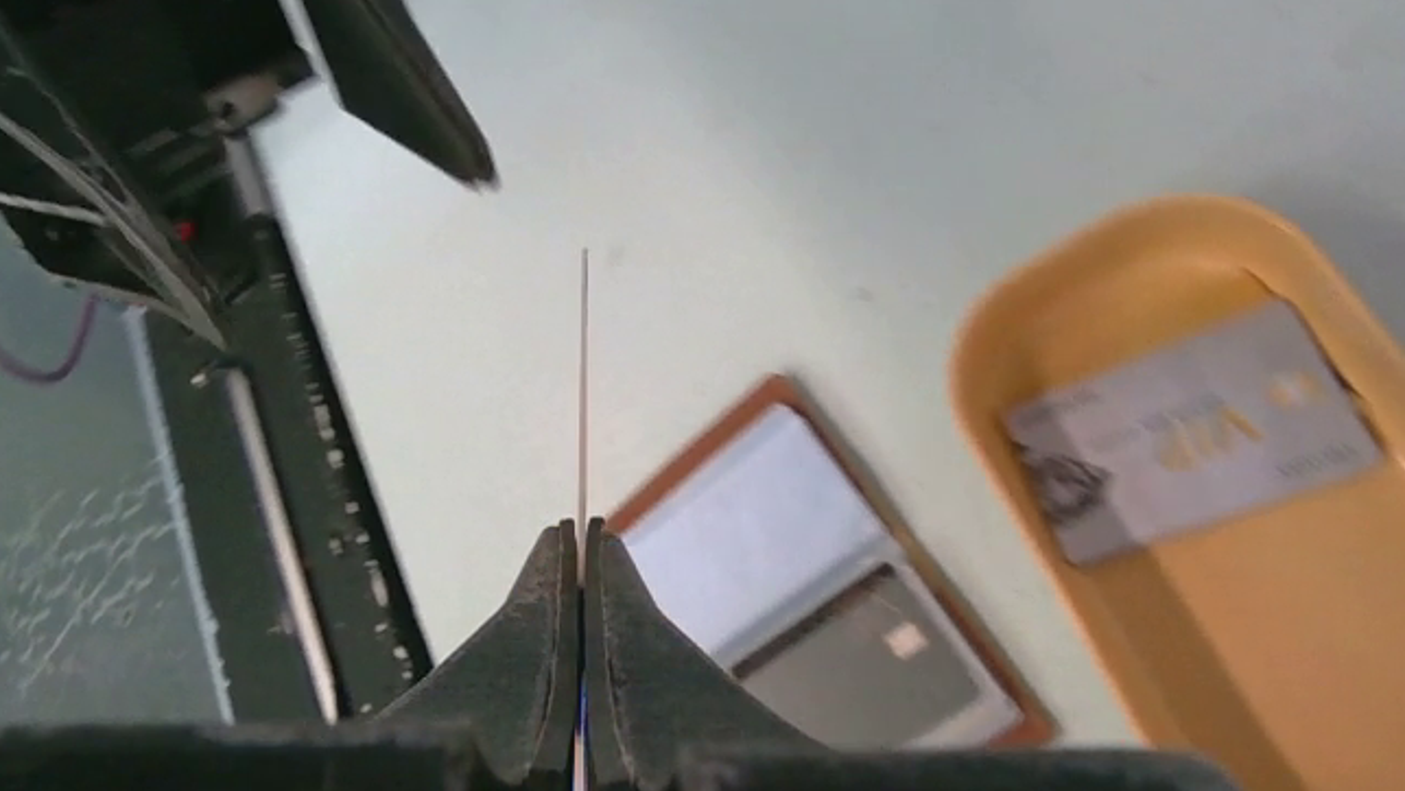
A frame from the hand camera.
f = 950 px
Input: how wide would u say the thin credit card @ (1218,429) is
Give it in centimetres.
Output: 5.4 centimeters
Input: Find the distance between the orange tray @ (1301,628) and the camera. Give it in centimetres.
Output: 26.8 centimeters
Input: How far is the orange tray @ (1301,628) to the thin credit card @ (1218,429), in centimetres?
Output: 6.2 centimeters
